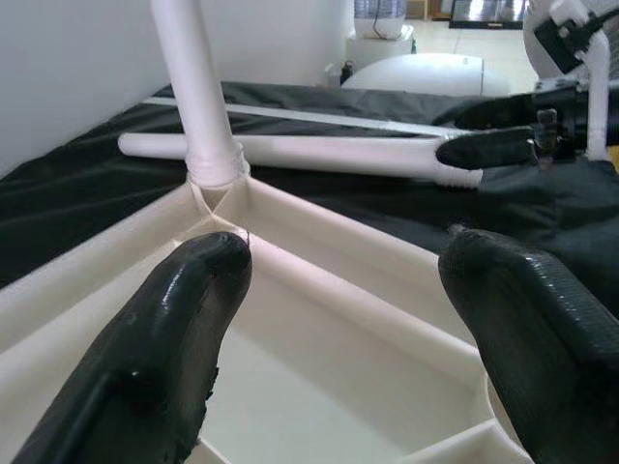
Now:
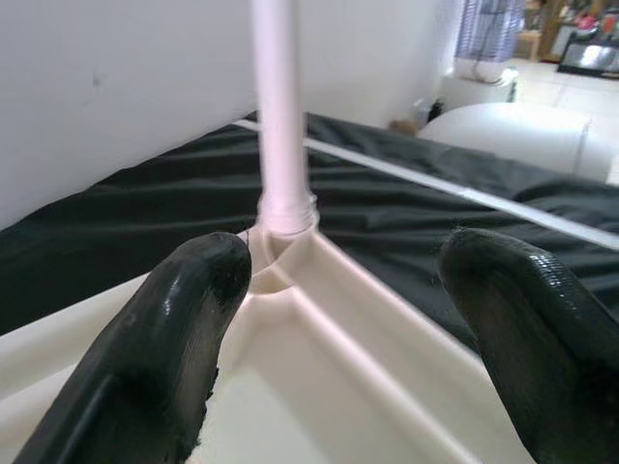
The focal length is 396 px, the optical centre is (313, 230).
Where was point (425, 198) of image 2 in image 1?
[350, 135]
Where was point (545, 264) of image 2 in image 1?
on the gripper
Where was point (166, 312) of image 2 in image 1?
on the gripper
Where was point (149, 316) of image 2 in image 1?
on the gripper
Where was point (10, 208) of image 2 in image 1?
out of view
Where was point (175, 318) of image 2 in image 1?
on the gripper
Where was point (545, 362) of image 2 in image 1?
on the gripper
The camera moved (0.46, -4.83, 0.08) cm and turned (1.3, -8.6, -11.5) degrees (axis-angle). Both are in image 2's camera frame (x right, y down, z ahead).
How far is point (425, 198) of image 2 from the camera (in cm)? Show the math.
Same point in image 1: (350, 135)
Lens distortion: small
Corrected for the turn = (350, 135) rotated by (-1.3, 8.6, 11.5) degrees = (429, 157)
Shift in y = 157 - 198 = -41 px
Pixels from centre = 157 - 230 = -73 px
Depth = (focal length * move down - pixels from centre * move ahead) / shift = (396 * (-4.83) - (-73) * 0.08) / (-41) = (-1912.68 - (-5.84)) / (-41) = -1906.84 / (-41) = 46.5 cm
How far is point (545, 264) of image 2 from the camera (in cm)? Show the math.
Same point in image 1: it moves with the camera, so can't triangulate
Estimated depth: about 7.1 cm
